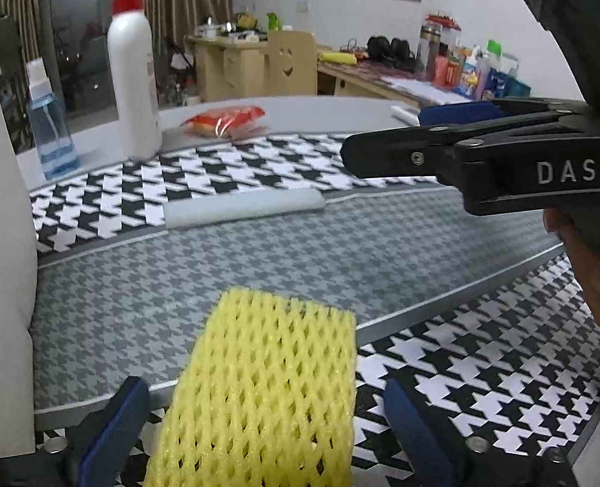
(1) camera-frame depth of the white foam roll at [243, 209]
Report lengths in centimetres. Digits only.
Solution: 20.5
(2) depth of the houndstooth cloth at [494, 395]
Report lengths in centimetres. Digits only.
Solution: 12.6
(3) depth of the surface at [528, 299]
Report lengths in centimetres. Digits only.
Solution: 18.2
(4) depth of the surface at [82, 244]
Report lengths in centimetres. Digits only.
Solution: 17.6
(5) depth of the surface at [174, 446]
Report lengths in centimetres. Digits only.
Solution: 8.4
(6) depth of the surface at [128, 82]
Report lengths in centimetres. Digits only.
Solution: 21.3
